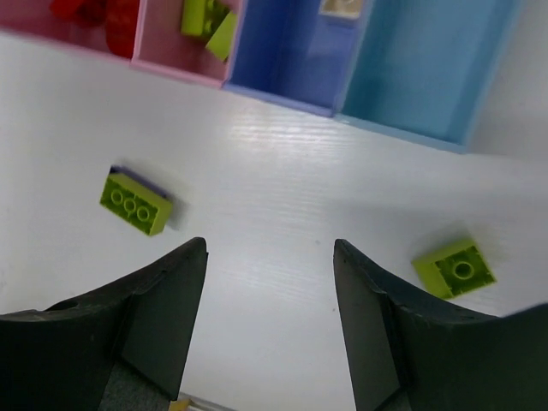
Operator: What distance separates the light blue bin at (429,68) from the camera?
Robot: 0.239 m
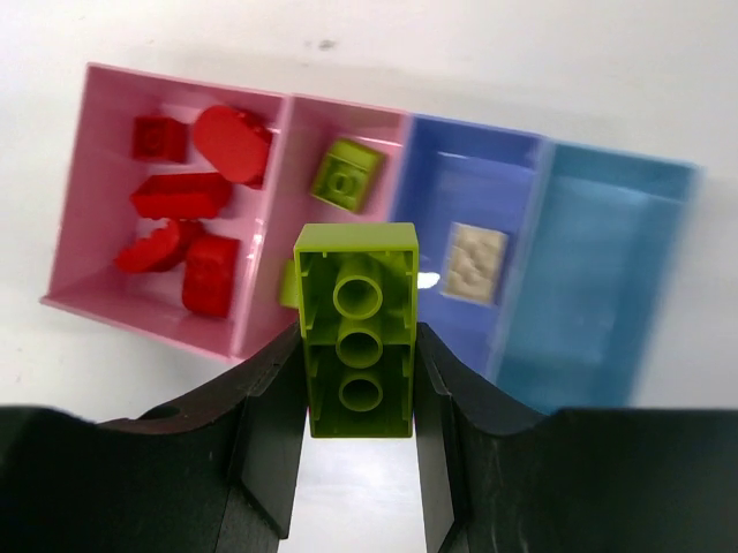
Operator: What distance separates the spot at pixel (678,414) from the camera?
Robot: 0.034 m
